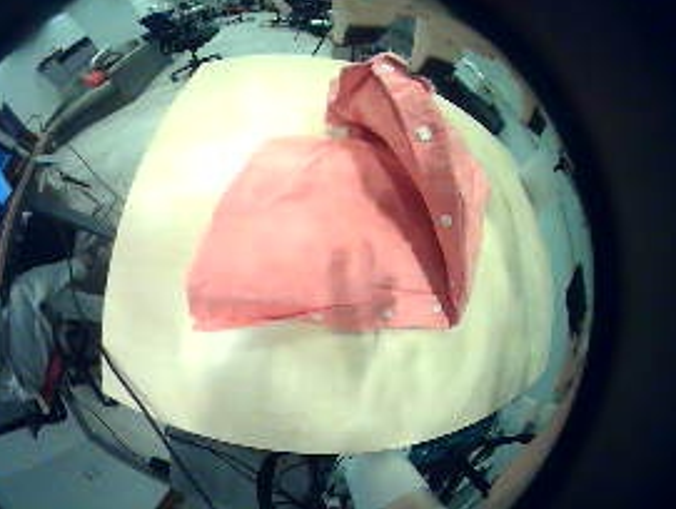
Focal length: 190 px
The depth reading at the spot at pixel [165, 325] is 13.6 cm.
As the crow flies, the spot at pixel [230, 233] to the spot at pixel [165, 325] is 13.5 cm.
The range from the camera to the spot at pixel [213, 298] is 12.6 cm.
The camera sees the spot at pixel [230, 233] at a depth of 16.3 cm.
